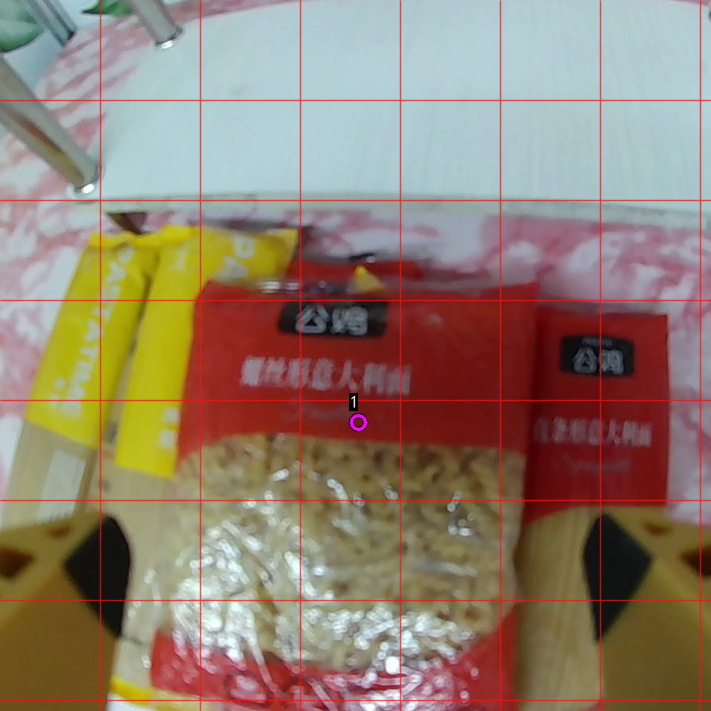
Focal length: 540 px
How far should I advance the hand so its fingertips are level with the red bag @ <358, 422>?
0.112 m.
